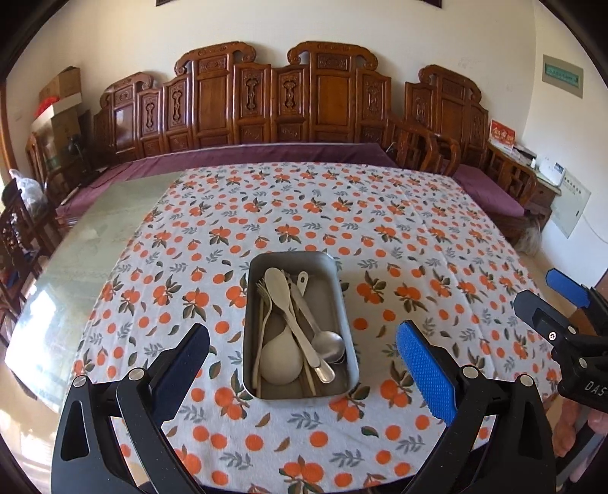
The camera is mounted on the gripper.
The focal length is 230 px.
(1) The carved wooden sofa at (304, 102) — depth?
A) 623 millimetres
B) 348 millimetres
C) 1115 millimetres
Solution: C
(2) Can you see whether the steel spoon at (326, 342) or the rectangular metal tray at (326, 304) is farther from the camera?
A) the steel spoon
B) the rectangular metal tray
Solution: B
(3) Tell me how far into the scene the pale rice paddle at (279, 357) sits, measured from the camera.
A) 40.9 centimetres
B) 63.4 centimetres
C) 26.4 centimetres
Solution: C
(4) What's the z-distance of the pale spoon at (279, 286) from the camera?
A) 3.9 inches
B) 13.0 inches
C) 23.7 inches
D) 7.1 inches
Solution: B
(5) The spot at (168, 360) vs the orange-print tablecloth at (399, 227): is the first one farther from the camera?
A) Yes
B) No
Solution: B
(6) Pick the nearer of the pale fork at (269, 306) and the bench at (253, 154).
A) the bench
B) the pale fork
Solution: B
